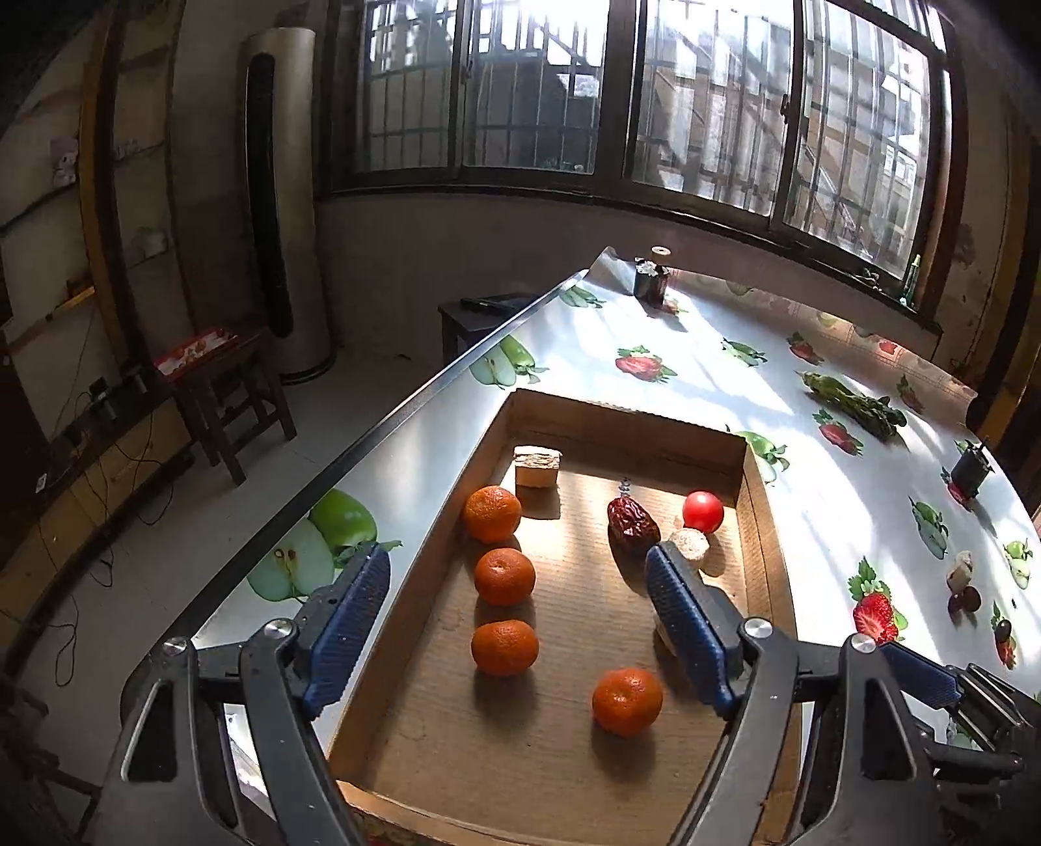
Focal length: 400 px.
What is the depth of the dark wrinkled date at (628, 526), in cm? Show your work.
Real span ~ 2.7 cm
Endpoints: (614, 541), (645, 510)
Apparent span = sqrt((645 - 614)**2 + (541 - 510)**2) = 44 px
Distance = focal length * real span / apparent span = 400 * 2.7 / 44 = 24.5 cm
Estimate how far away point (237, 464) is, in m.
1.189
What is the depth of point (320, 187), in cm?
146.6
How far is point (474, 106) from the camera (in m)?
1.239
